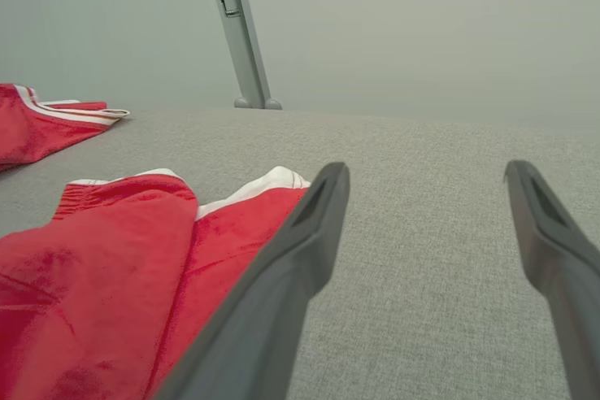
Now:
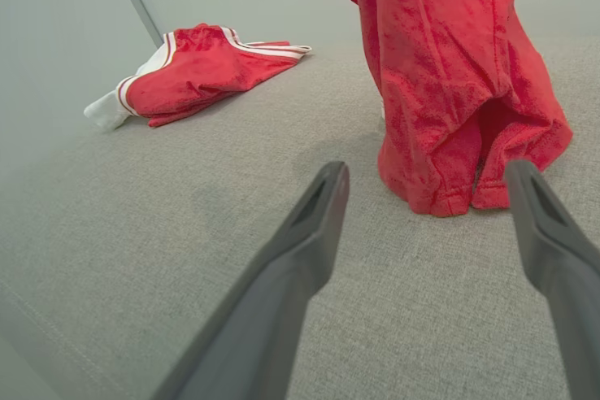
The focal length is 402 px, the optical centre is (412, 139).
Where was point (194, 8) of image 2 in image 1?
[20, 46]
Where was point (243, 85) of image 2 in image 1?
[28, 157]
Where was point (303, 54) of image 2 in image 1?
[117, 120]
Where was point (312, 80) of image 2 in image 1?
[114, 153]
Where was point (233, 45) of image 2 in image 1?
[29, 106]
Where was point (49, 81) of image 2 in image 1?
out of view
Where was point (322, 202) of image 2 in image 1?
on the gripper
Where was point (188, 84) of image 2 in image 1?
out of view
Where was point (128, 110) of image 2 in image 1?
out of view
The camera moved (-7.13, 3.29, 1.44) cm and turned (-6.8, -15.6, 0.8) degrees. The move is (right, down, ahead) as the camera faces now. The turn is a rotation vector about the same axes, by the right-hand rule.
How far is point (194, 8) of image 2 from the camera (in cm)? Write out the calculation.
Match in image 1: (20, 46)
Lens distortion: too large to triangulate
Estimated depth ≈ 119.9 cm
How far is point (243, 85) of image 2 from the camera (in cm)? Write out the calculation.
Match in image 1: (28, 157)
Lens distortion: too large to triangulate
Estimated depth ≈ 46.6 cm
